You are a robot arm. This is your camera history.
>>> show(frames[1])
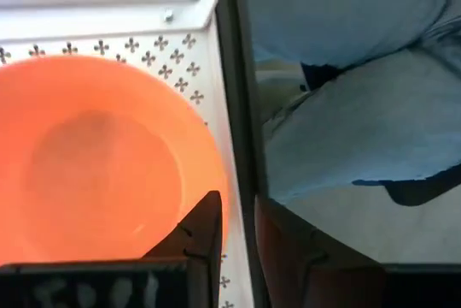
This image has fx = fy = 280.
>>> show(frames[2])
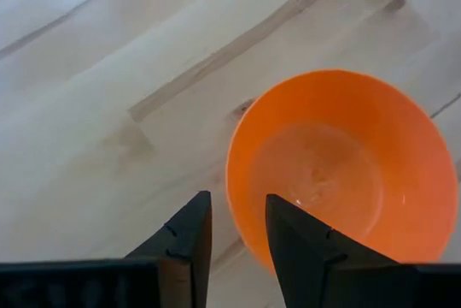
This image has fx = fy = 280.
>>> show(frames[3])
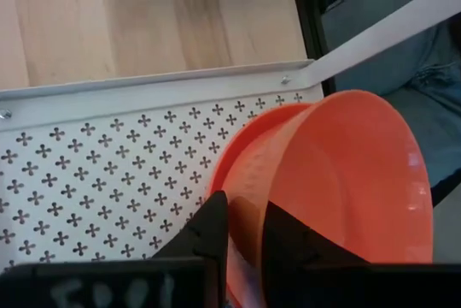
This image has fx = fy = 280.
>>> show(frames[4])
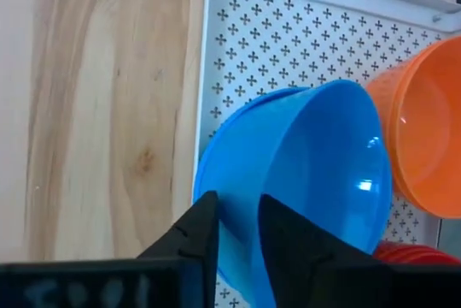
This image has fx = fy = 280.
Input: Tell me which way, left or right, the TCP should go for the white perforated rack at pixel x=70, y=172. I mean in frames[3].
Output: left
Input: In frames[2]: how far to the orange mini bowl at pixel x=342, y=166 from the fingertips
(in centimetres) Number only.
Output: 10.9
